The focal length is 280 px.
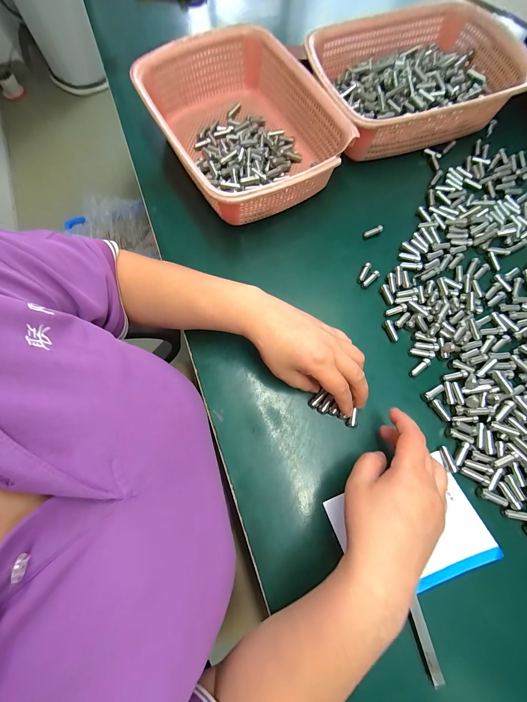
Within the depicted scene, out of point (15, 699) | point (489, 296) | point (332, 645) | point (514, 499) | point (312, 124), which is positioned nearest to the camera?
point (15, 699)

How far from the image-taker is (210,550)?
22.0 centimetres

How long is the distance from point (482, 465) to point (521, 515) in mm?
55

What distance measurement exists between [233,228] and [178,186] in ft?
0.389

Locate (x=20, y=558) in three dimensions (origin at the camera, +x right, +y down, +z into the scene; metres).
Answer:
(-0.117, 0.101, 0.126)

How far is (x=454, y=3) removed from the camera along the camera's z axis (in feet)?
1.472

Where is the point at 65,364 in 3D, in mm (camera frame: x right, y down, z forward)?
(-136, 11, 187)

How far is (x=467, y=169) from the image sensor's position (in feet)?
1.426

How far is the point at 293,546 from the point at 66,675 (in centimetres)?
19.4

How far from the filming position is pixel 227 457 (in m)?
0.295

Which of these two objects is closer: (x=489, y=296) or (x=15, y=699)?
(x=15, y=699)

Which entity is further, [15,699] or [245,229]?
[245,229]

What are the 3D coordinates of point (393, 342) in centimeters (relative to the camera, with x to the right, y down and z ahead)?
(16.0, -0.8, 34.6)

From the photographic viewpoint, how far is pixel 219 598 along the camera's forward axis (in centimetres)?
21.4

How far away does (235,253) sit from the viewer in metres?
0.387

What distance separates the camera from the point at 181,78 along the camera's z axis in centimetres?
43.8

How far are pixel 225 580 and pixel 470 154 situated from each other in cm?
63.6

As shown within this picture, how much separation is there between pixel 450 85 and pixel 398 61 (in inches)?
3.33

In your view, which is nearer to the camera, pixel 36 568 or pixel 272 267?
pixel 36 568

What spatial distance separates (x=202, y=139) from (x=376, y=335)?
15.70 inches

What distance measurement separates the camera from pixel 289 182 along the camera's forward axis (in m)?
0.336

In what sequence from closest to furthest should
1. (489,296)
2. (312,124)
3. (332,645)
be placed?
1. (332,645)
2. (489,296)
3. (312,124)

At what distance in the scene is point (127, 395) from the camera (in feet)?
0.711
